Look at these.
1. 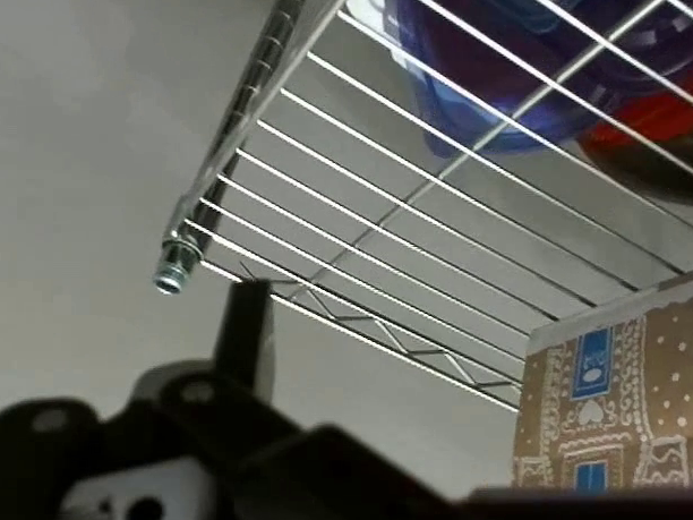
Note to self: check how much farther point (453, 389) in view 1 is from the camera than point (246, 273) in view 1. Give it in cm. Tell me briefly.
I'd say 25.2 cm.

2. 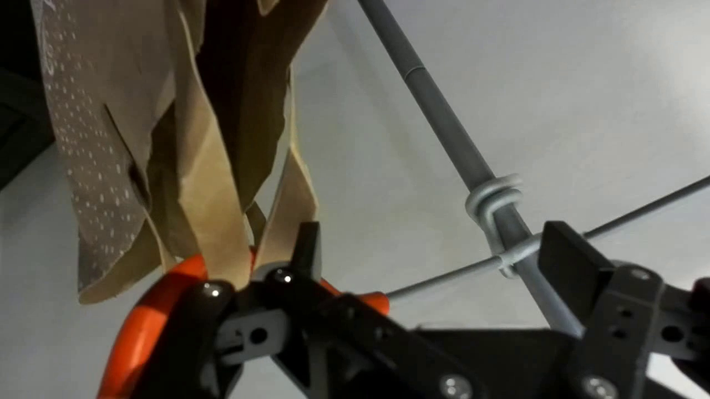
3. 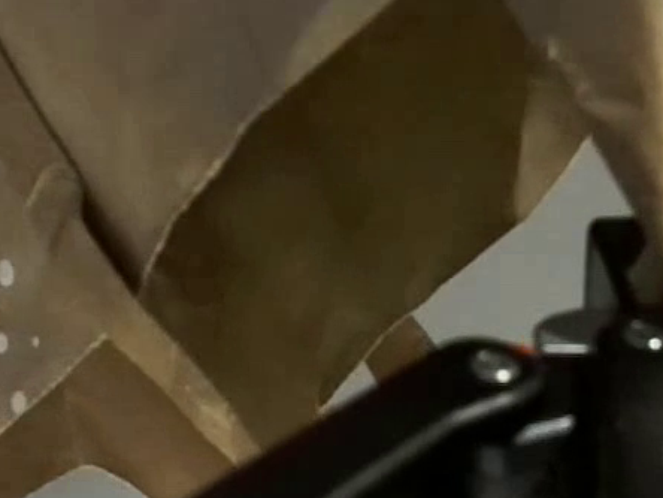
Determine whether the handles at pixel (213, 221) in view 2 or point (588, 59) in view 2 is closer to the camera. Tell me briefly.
the handles at pixel (213, 221) in view 2

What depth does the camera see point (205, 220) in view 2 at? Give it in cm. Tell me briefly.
About 13.0 cm.

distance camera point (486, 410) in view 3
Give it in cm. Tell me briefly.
It's 11.4 cm away.

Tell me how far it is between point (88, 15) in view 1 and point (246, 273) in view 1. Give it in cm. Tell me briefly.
Just about 29.0 cm.

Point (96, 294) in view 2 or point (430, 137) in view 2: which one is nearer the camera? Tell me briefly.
Point (96, 294) in view 2 is in front.

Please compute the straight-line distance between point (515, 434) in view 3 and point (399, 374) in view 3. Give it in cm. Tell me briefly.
1.4 cm or so.

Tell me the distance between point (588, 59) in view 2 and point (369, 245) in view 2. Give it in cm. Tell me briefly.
About 37.6 cm.

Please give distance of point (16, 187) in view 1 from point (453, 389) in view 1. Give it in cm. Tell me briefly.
That's roughly 45.0 cm.

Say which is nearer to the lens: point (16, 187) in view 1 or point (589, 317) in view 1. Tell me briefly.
Point (589, 317) in view 1, it seems.

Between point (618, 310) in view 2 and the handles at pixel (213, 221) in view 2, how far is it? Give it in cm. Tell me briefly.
Best guess: 11.5 cm.

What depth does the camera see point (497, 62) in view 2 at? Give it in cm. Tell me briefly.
Its depth is about 56.9 cm.

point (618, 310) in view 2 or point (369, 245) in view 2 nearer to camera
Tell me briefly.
It's point (618, 310) in view 2.

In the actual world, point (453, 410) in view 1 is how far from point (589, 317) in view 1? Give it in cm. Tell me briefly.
approx 35.3 cm

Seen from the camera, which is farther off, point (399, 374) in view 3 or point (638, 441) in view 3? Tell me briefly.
My answer is point (399, 374) in view 3.

